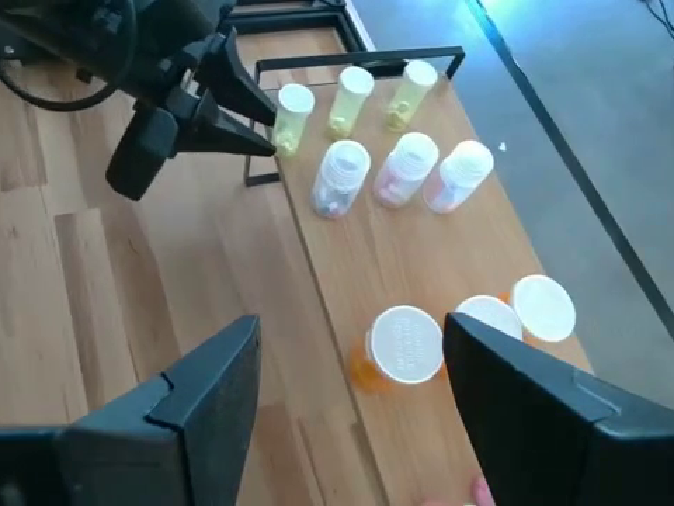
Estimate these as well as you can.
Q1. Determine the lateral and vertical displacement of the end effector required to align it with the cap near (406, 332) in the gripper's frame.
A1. 42 mm right / 82 mm down

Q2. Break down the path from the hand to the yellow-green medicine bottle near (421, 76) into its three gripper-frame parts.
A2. 73 mm right / 60 mm up / 296 mm forward

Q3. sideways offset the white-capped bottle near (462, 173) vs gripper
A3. 100 mm right

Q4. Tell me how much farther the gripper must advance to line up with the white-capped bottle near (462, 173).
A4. about 249 mm

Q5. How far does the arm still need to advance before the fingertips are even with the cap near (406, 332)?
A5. about 137 mm

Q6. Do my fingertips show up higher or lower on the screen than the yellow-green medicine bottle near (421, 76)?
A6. lower

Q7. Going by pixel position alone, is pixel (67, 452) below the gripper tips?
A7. yes

